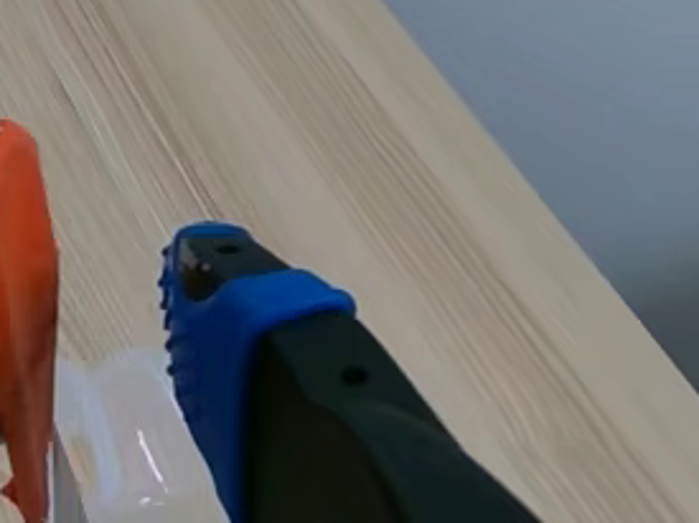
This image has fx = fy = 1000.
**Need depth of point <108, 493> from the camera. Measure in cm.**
Roughly 28.5 centimeters.

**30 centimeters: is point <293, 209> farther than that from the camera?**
yes

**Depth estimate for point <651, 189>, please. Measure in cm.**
Its depth is about 85.9 centimeters.

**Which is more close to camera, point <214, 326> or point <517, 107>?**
It's point <214, 326>.

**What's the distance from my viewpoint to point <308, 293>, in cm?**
Maybe 10.3 centimeters.

